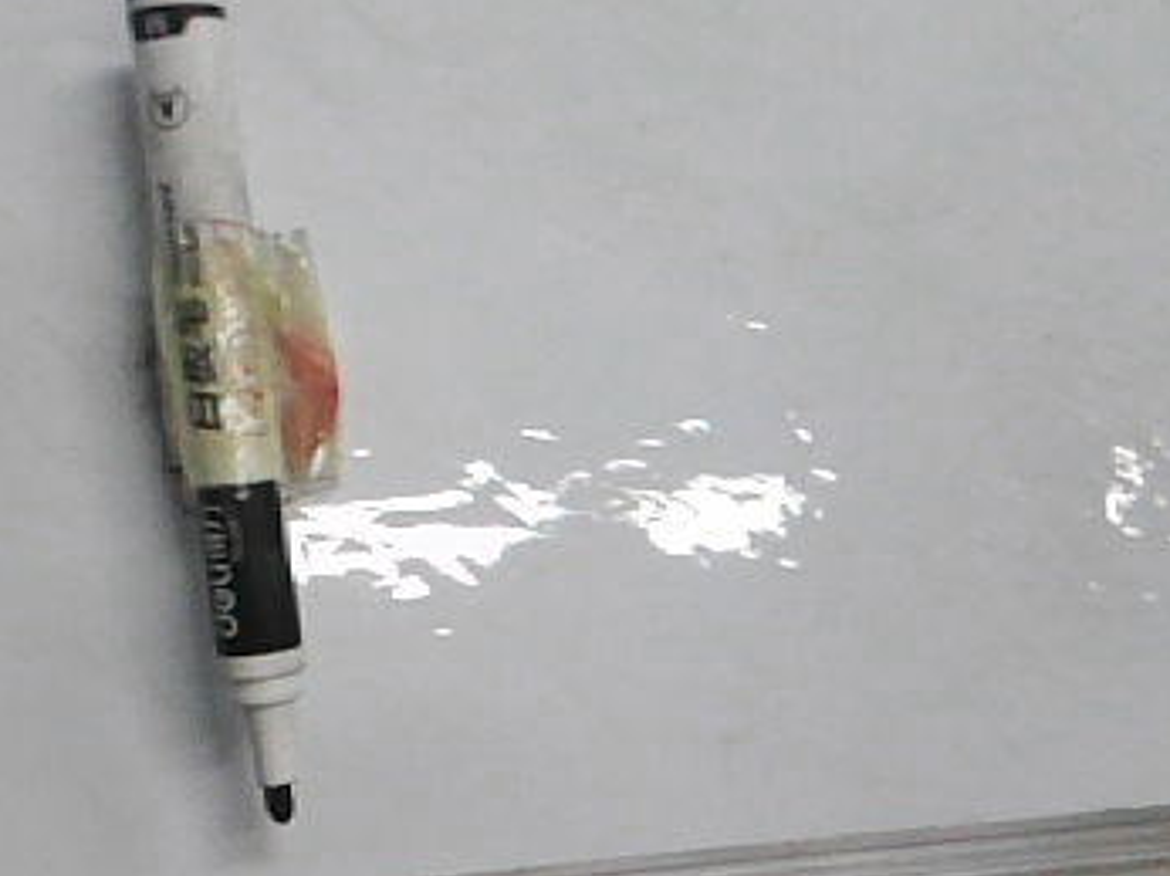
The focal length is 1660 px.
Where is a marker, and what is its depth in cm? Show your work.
Location: (214, 350)
Edge pixels: (165, 396), (276, 382)
Size in the image = √((276 - 165)² + (396 - 382)²) = 112 px
Real size ≈ 1.8 cm
Distance from the camera = focal length · real size / size in the image = 1660 · 1.8 / 112 = 26.7 cm
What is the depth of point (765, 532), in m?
0.30
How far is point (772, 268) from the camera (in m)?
0.30
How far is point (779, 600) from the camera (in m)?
0.30
